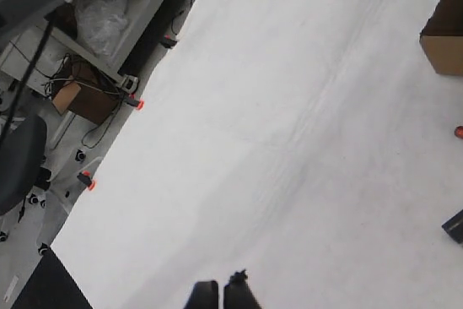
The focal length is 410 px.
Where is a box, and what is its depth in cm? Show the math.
Position in the image: (90, 103)
Edge pixels: (74, 111), (98, 73)
Span in pixels = √((98 - 74)² + (111 - 73)²) = 45 px
Real span ≈ 30.6 cm
Distance from the camera = focal length × real span / span in pixels = 410 × 30.6 / 45 = 278.8 cm
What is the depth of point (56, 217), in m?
2.57
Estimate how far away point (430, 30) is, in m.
0.35
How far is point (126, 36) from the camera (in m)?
2.73
